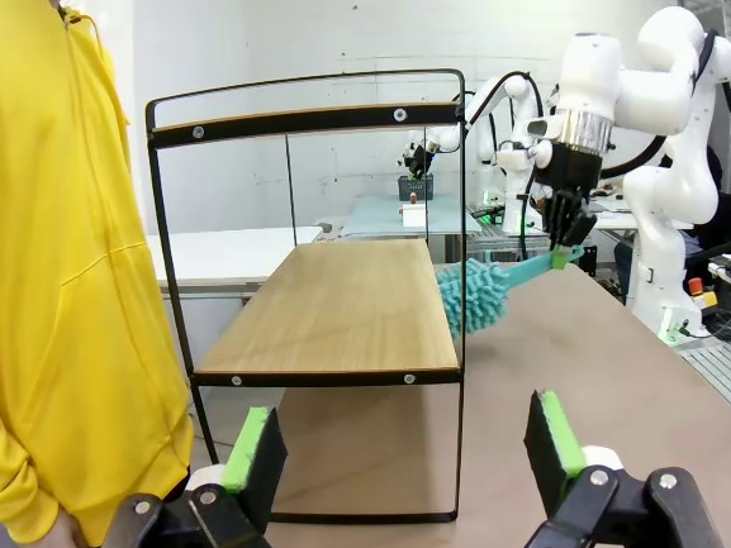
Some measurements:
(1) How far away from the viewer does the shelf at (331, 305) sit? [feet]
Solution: 1.4 feet
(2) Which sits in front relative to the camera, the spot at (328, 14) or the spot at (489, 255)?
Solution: the spot at (489, 255)
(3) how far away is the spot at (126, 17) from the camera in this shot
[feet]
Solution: 5.0 feet
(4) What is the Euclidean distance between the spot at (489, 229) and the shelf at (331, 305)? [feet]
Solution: 5.9 feet
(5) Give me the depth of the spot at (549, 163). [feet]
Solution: 1.8 feet
